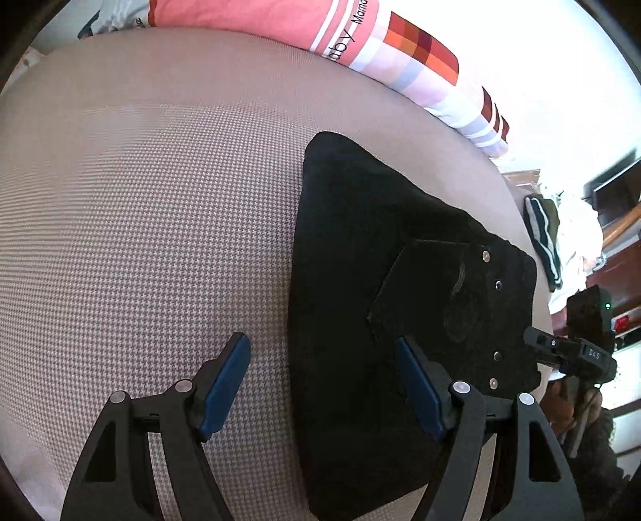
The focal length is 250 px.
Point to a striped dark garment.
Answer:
(541, 241)

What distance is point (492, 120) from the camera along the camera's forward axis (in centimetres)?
40.5

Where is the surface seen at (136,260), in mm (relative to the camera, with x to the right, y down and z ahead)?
(-100, -5, 107)

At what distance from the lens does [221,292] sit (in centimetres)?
12.5

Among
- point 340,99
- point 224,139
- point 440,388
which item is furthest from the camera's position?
point 340,99

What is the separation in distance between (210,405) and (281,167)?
0.164 m

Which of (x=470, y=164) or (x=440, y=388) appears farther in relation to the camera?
(x=470, y=164)

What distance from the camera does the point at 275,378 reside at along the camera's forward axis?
4.79 inches

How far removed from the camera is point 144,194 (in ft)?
0.392

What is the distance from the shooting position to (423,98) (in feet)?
1.240

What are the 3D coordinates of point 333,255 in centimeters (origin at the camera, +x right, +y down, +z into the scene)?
(0.6, -0.8, 12.9)

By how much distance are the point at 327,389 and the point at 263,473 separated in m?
0.063

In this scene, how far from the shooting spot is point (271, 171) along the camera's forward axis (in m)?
0.169

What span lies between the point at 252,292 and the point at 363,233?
0.225 ft

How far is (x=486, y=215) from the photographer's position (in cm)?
35.0

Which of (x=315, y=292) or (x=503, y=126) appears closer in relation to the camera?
(x=315, y=292)

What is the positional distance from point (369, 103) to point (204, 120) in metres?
0.248

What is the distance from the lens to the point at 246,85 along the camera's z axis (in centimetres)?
19.6
